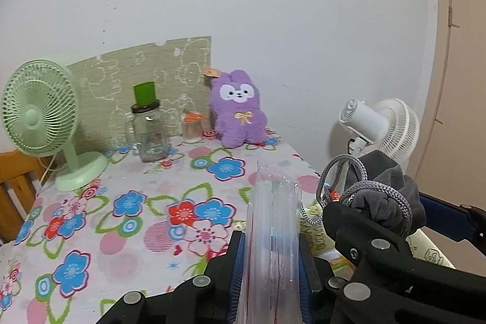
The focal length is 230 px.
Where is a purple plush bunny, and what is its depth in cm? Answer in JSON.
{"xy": [234, 96], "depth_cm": 55.2}
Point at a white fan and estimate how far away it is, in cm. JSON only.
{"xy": [387, 127], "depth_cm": 67.9}
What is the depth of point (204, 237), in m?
0.330
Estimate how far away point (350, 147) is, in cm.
73.4
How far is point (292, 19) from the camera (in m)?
0.573
